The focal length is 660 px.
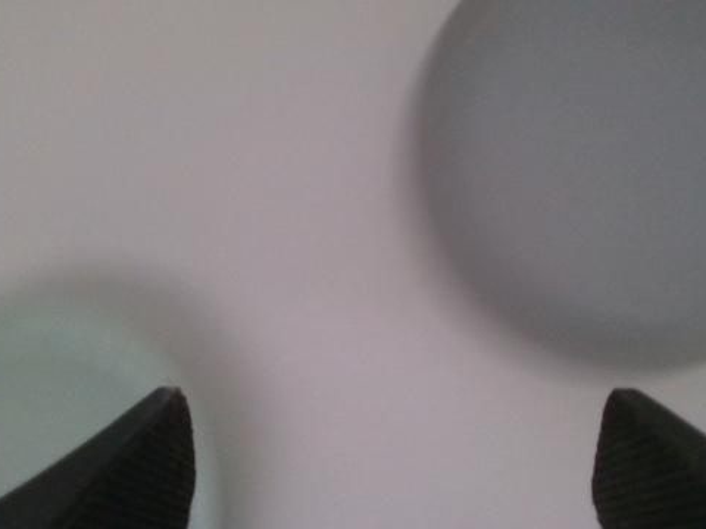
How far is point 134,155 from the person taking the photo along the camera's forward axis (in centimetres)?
30.7

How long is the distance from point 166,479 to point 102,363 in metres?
0.207

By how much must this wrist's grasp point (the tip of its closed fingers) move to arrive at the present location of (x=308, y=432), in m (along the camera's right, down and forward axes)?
(-0.027, 0.042, 0.171)

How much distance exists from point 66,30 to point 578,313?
0.269 m

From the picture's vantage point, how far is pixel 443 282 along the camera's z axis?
11.54 inches

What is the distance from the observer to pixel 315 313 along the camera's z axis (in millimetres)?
295

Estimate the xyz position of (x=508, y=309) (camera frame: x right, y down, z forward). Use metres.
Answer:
(0.068, 0.020, 0.290)

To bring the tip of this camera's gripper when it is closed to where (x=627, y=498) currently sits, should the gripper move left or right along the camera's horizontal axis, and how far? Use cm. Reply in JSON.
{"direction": "right", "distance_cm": 3.6}

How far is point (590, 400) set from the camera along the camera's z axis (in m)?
0.283

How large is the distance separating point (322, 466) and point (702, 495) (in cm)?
21.8

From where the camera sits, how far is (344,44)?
0.300 meters

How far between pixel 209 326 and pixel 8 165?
0.123 m

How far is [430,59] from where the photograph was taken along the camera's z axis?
0.302 metres

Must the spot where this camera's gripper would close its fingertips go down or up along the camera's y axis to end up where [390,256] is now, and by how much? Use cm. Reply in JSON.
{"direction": "up", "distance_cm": 3.5}

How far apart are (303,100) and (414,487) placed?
176mm

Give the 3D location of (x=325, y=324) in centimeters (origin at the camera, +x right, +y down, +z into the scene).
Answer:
(-1.2, 2.6, 29.4)

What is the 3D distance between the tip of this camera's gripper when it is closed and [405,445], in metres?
0.173

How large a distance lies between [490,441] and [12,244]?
0.232 meters

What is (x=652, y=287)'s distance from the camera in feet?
0.929

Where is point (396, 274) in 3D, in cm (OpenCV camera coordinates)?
(1.9, 0.4, 29.4)

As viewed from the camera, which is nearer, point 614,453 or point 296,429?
point 614,453

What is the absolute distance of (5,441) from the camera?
11.67 inches

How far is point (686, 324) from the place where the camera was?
11.09 inches

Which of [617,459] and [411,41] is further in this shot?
[411,41]
